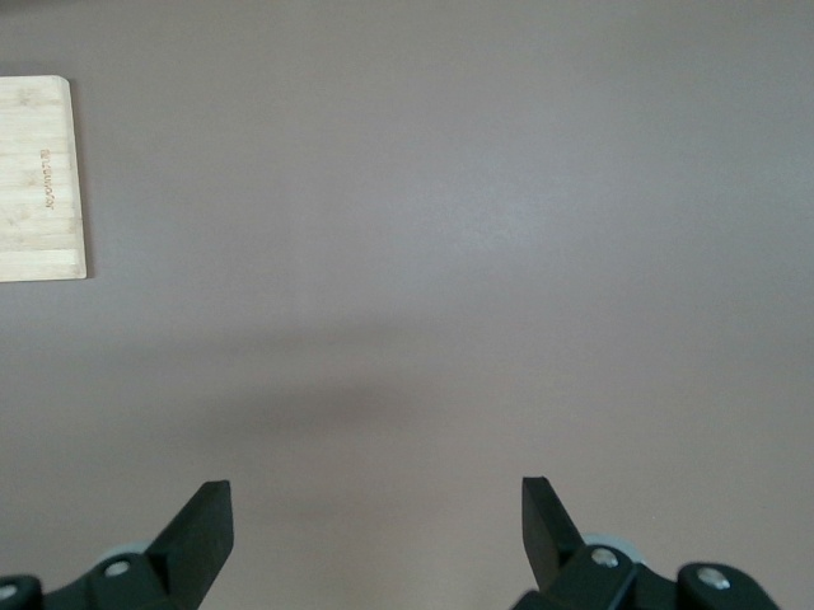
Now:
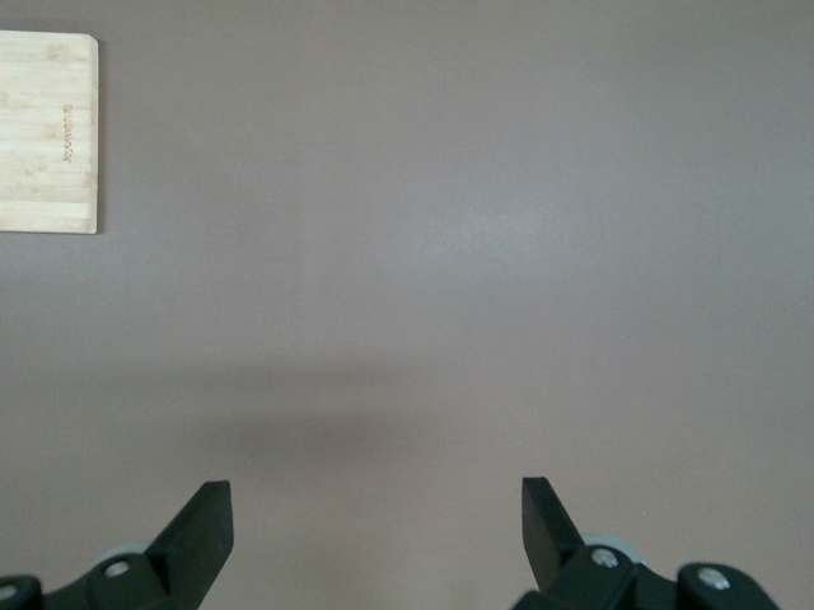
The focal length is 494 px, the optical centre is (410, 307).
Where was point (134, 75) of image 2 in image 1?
[108, 114]
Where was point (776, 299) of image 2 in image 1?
[778, 297]
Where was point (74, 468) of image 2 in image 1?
[88, 510]
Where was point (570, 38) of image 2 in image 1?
[554, 43]
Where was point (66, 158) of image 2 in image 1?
[48, 204]
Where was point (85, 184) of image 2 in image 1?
[71, 230]
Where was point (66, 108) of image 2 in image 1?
[43, 154]
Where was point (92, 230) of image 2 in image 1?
[82, 275]
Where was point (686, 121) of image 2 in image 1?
[678, 121]
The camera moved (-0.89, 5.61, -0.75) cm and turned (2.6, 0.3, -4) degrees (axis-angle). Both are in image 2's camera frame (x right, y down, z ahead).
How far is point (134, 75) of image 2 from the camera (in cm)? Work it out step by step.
In image 1: (108, 114)
Lens distortion: small
Without the rotation = (108, 114) rotated by (-2.6, -0.3, 4) degrees = (123, 119)
Parallax in y = 119 − 75 = 44 px
Pixels from centre = 119 − 307 = -188 px
Depth = (focal length × move down − pixels from centre × move ahead) / parallax = (494 × 5.61 − (-188) × (-0.75)) / 44 = (2771.34 − 141) / 44 = 2630.34 / 44 = 59.8 cm
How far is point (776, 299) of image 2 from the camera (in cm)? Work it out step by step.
In image 1: (778, 297)
Lens distortion: small
Without the rotation = (778, 297) rotated by (-2.6, -0.3, 4) degrees = (773, 345)
Parallax in y = 345 − 299 = 46 px
Pixels from centre = 345 − 307 = 38 px
Depth = (focal length × move down − pixels from centre × move ahead) / parallax = (494 × 5.61 − 38 × (-0.75)) / 46 = (2771.34 − (-28.5)) / 46 = 2799.84 / 46 = 60.9 cm
